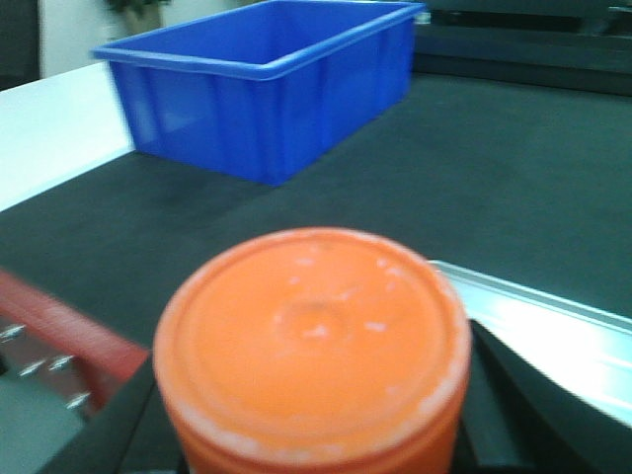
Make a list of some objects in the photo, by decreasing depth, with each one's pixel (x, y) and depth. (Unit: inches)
1. blue plastic bin: [259, 92]; 24.6 in
2. silver metal tray: [587, 351]; 16.3 in

